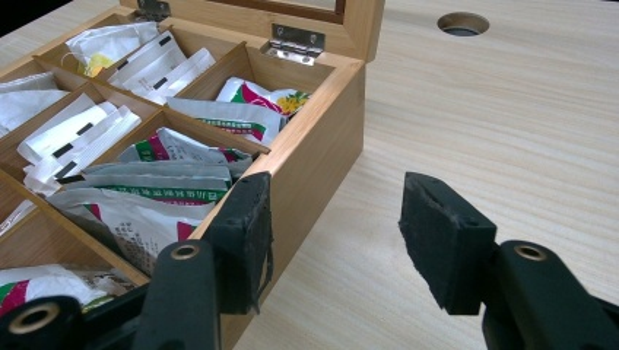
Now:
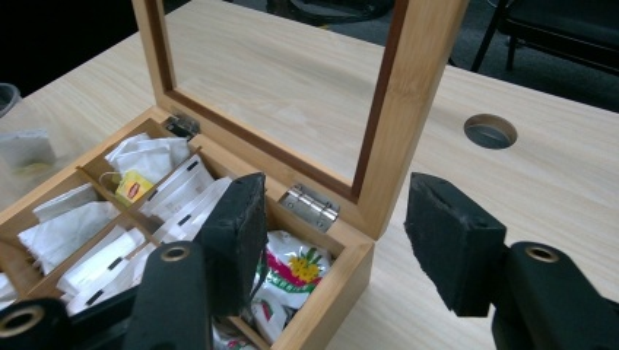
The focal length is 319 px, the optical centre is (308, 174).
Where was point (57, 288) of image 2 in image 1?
[19, 153]
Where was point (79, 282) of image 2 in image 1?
[44, 148]
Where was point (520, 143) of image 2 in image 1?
[493, 29]
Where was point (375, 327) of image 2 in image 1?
[375, 183]
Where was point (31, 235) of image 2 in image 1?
out of view
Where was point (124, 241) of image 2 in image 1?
[95, 111]
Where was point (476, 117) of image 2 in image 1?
[447, 17]
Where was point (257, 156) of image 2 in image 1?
[234, 15]
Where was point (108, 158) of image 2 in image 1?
[70, 43]
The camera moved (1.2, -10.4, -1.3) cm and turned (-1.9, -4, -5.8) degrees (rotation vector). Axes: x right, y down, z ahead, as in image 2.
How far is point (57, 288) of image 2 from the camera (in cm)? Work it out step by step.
In image 1: (19, 153)
Lens distortion: small
Corrected for the turn = (19, 153) rotated by (1.9, 4, 5.8) degrees = (60, 117)
Parallax in y = 117 − 288 = -171 px
Pixels from centre = 117 − 174 = -57 px
Depth = (focal length × move down − pixels from centre × move ahead) / parallax = (319 × (-10.4) − (-57) × (-1.3)) / (-171) = (-3317.6 − 74.1) / (-171) = -3391.7 / (-171) = 19.8 cm
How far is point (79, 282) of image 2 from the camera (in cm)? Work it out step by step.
In image 1: (44, 148)
Lens distortion: small
Corrected for the turn = (44, 148) rotated by (1.9, 4, 5.8) degrees = (83, 115)
Parallax in y = 115 − 282 = -167 px
Pixels from centre = 115 − 174 = -59 px
Depth = (focal length × move down − pixels from centre × move ahead) / parallax = (319 × (-10.4) − (-59) × (-1.3)) / (-167) = (-3317.6 − 76.7) / (-167) = -3394.3 / (-167) = 20.3 cm
